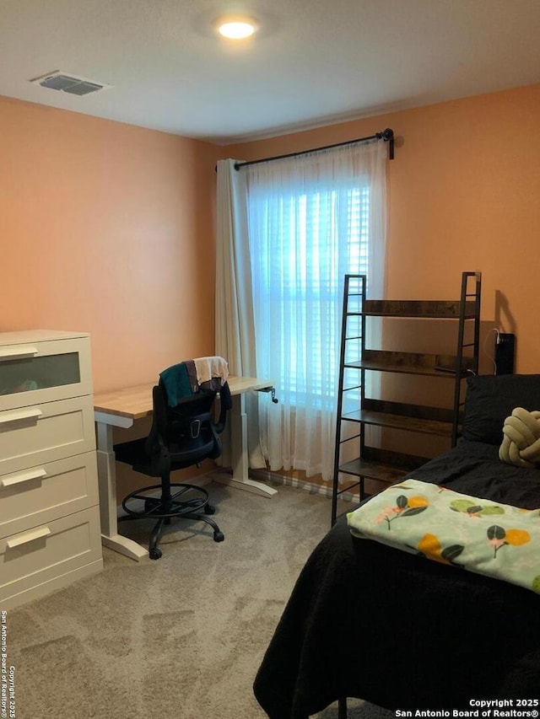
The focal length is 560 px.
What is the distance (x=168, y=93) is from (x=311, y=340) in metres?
1.69

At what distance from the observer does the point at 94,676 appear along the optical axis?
2082mm

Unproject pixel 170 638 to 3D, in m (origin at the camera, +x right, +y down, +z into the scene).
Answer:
(-0.41, 1.15, 2.30)

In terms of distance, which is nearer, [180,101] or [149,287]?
[180,101]

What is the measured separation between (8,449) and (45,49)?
66.8 inches

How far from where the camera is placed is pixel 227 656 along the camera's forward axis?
219cm

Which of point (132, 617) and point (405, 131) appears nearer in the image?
point (132, 617)

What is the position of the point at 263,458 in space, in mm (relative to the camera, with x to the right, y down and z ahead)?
(-46, 715, 4051)

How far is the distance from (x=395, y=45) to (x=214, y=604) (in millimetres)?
2527

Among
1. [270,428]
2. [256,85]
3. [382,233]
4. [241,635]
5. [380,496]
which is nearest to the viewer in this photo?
[380,496]

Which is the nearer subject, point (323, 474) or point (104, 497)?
point (104, 497)

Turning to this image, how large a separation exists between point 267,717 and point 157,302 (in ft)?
8.36

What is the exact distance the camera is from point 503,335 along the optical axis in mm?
2951

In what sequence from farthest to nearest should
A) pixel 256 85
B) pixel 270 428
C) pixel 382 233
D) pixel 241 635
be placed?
pixel 270 428
pixel 382 233
pixel 256 85
pixel 241 635

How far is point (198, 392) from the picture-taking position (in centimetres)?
301

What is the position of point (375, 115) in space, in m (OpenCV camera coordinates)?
(0.63, -1.45, 3.31)

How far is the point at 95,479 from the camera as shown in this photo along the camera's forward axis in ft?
9.39

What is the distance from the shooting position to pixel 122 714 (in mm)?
1900

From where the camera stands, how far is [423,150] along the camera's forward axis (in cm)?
318

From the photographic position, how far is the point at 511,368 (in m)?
2.96

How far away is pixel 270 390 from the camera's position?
3799 mm

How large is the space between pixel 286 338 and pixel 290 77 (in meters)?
1.67

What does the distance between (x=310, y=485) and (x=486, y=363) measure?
58.3 inches
